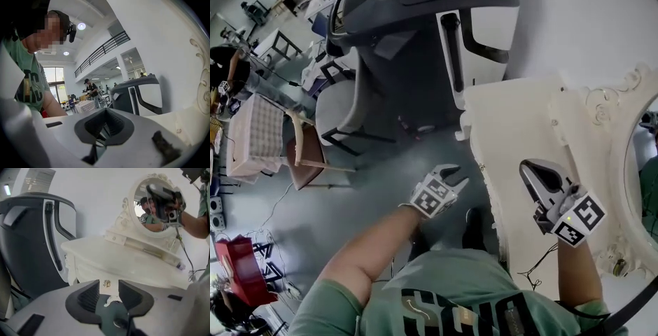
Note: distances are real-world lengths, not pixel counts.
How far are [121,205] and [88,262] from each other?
55.2 centimetres

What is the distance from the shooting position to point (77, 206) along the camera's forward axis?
0.606 m

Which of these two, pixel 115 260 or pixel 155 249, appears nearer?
pixel 115 260

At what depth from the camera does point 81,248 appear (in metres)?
0.278

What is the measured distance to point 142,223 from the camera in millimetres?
436

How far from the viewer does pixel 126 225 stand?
47.8 cm

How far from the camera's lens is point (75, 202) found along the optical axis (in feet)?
1.959

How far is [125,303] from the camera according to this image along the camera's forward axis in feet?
0.220

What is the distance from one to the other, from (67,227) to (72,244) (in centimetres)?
25.2

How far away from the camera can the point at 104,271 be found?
0.671 feet

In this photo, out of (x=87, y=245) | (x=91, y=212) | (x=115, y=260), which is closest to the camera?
(x=115, y=260)

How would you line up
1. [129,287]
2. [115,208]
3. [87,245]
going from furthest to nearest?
[115,208]
[87,245]
[129,287]

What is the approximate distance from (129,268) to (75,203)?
947 mm

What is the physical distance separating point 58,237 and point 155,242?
80.2cm

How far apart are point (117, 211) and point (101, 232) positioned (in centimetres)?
26.6

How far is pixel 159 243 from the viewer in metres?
0.404

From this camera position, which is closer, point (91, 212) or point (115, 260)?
point (115, 260)

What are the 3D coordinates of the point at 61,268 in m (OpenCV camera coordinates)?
(-0.401, 0.150, 0.460)

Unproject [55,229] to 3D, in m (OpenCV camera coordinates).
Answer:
(-0.345, -0.156, 0.329)

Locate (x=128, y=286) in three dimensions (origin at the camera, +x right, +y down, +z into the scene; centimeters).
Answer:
(3.1, 4.7, 7.0)

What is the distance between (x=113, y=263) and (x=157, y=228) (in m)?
0.555

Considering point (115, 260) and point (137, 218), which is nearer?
point (115, 260)

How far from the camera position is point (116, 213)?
0.477 m
